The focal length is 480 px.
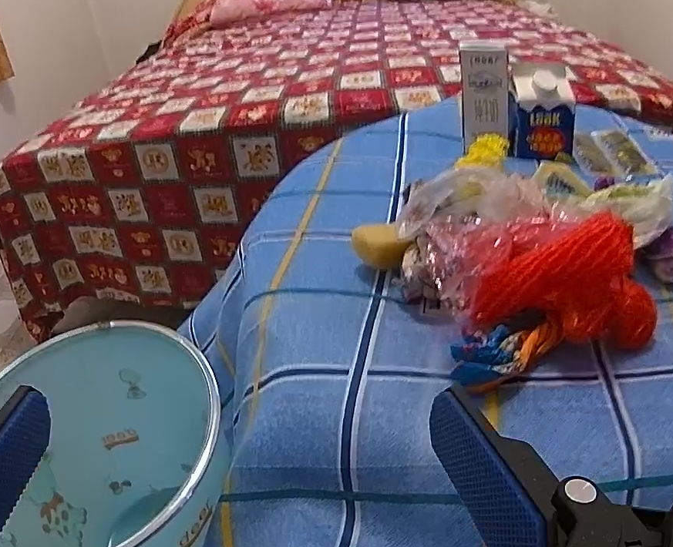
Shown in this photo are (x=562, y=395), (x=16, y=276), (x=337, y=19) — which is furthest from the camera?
(x=337, y=19)

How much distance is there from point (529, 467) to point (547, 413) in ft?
0.60

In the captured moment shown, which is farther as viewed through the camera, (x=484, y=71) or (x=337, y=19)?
(x=337, y=19)

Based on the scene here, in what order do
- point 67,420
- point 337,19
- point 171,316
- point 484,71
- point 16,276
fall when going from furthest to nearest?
point 337,19 → point 171,316 → point 16,276 → point 484,71 → point 67,420

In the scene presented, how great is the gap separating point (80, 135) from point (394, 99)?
648 millimetres

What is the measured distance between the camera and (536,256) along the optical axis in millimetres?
269

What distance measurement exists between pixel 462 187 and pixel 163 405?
31.2 centimetres

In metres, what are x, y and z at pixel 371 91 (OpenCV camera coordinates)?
(0.070, -0.316, 0.794)

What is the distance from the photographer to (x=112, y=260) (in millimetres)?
1002

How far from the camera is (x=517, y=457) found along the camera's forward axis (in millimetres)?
87

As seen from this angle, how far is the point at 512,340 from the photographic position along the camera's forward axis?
26.6cm

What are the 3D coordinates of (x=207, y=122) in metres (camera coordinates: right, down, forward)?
(-0.225, -0.274, 0.803)

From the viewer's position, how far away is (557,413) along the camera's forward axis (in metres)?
0.24

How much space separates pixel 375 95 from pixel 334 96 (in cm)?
7.2

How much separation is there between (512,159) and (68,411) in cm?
53.0

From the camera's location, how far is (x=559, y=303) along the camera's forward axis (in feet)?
0.87

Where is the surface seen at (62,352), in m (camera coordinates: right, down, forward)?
(-0.229, 0.070, 0.353)

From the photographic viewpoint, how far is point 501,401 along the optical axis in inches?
10.00

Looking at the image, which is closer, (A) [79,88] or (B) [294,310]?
(B) [294,310]

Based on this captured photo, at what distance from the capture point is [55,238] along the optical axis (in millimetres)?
982

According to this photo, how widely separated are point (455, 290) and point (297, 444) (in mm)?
131

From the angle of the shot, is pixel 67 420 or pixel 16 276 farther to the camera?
pixel 16 276

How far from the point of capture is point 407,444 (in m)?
0.24
